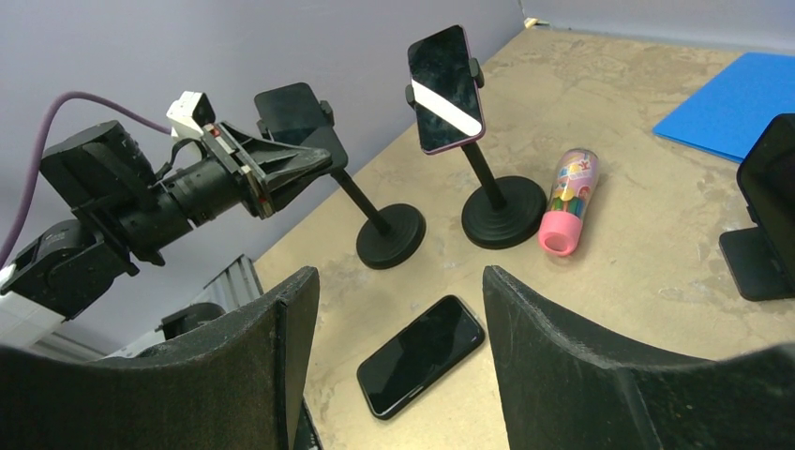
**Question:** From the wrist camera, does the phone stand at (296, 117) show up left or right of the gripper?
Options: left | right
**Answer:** left

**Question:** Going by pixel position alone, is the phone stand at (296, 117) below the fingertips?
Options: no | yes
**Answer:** no

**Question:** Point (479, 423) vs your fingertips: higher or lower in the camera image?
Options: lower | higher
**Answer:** lower

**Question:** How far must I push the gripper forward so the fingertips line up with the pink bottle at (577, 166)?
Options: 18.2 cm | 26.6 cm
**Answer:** 26.6 cm

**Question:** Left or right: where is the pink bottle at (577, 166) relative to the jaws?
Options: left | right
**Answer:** right

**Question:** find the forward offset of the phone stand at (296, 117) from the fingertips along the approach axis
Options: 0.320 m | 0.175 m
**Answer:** 0.320 m

